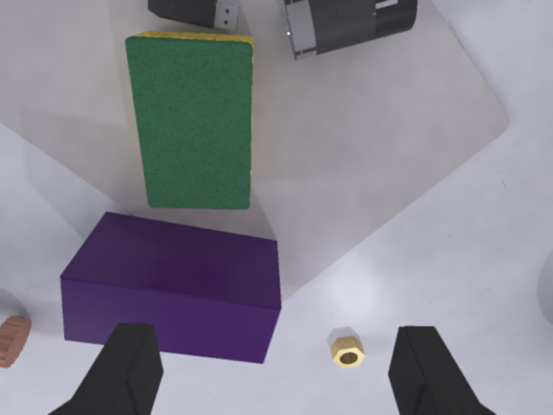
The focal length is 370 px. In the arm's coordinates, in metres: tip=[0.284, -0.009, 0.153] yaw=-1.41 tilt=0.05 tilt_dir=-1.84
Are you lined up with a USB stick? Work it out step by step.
USB stick: at (197, 12)
Going straight down, the gripper lands at: (267, 153)
Gap right in the picture ~ -0.036 m
Gap up in the picture ~ 0.083 m
Picture right, in the arm's axes = (cos(yaw), sin(yaw)) = (cos(-1.41), sin(-1.41)) = (0.160, -0.987)
Picture up, in the arm's axes = (-sin(yaw), cos(yaw)) = (0.987, 0.160)
Move = gap right * picture right + gap up * picture up = -0.036 * (0.160, -0.987) + 0.083 * (0.987, 0.160) = (0.076, 0.049) m
Goal = tip + move = (0.284, -0.009) + (0.076, 0.049) = (0.360, 0.040) m
Distance to move = sqrt(0.076**2 + 0.049**2) = 0.090 m
Lined up (within 0.02 m)? 0.090 >= 0.02, so no
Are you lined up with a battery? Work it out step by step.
Battery: at (343, 22)
Going straight down, the gripper lands at: (267, 153)
Gap right in the picture ~ 0.036 m
Gap up in the picture ~ 0.080 m
Picture right, in the arm's axes = (cos(yaw), sin(yaw)) = (cos(-1.41), sin(-1.41)) = (0.160, -0.987)
Picture up, in the arm's axes = (-sin(yaw), cos(yaw)) = (0.987, 0.160)
Move = gap right * picture right + gap up * picture up = 0.036 * (0.160, -0.987) + 0.080 * (0.987, 0.160) = (0.085, -0.023) m
Goal = tip + move = (0.284, -0.009) + (0.085, -0.023) = (0.369, -0.032) m
Distance to move = sqrt(0.085**2 + (-0.023)**2) = 0.088 m
Lined up (within 0.02 m)? 0.088 >= 0.02, so no
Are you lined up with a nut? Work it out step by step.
Nut: at (345, 347)
Going straight down, the gripper lands at: (267, 153)
Gap right in the picture ~ 0.069 m
Gap up in the picture ~ -0.179 m
Picture right, in the arm's axes = (cos(yaw), sin(yaw)) = (cos(-1.41), sin(-1.41)) = (0.160, -0.987)
Picture up, in the arm's axes = (-sin(yaw), cos(yaw)) = (0.987, 0.160)
Move = gap right * picture right + gap up * picture up = 0.069 * (0.160, -0.987) + (-0.179) * (0.987, 0.160) = (-0.166, -0.097) m
Goal = tip + move = (0.284, -0.009) + (-0.166, -0.097) = (0.118, -0.106) m
Distance to move = sqrt((-0.166)**2 + (-0.097)**2) = 0.192 m
Lined up (within 0.02 m)? 0.192 >= 0.02, so no
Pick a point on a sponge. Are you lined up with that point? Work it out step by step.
Sponge: at (193, 117)
Going straight down, the gripper lands at: (267, 153)
Gap right in the picture ~ -0.038 m
Gap up in the picture ~ 0.036 m
Picture right, in the arm's axes = (cos(yaw), sin(yaw)) = (cos(-1.41), sin(-1.41)) = (0.160, -0.987)
Picture up, in the arm's axes = (-sin(yaw), cos(yaw)) = (0.987, 0.160)
Move = gap right * picture right + gap up * picture up = -0.038 * (0.160, -0.987) + 0.036 * (0.987, 0.160) = (0.029, 0.043) m
Goal = tip + move = (0.284, -0.009) + (0.029, 0.043) = (0.313, 0.034) m
Distance to move = sqrt(0.029**2 + 0.043**2) = 0.052 m
Lined up (within 0.02 m)? 0.052 >= 0.02, so no
